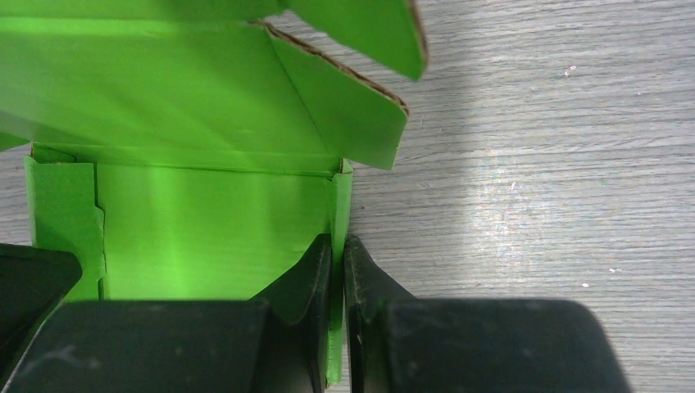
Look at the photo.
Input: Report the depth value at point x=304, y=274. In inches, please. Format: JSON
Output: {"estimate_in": 4}
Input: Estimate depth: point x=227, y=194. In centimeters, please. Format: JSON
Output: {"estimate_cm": 15}
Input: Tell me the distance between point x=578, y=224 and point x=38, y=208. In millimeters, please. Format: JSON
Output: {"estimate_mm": 218}
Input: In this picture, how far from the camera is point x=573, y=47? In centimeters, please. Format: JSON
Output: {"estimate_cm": 13}
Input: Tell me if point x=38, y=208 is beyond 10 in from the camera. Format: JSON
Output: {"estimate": false}
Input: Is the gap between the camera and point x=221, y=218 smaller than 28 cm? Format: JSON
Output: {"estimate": true}
